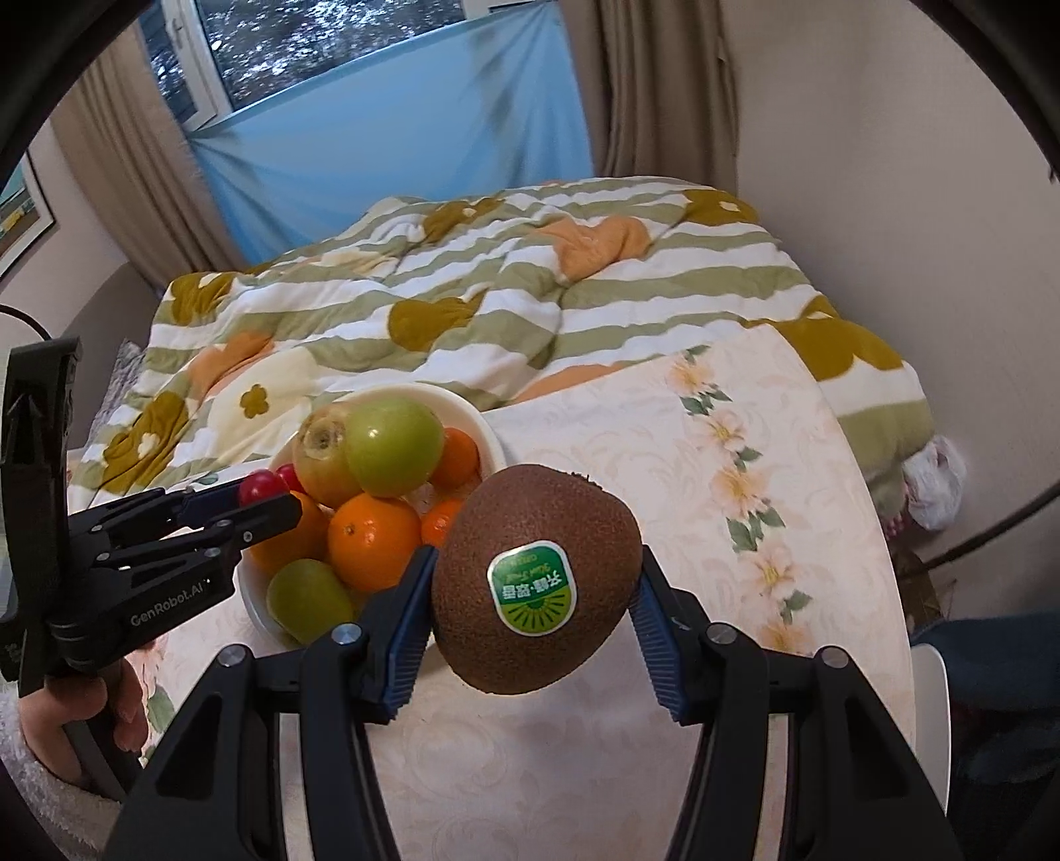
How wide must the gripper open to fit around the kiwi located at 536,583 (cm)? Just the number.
4.7
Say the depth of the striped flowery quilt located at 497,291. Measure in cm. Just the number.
60.5
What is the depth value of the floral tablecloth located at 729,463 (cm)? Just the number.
23.7
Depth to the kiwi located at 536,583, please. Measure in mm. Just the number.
84
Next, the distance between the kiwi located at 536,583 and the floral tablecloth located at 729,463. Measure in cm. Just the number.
19.8
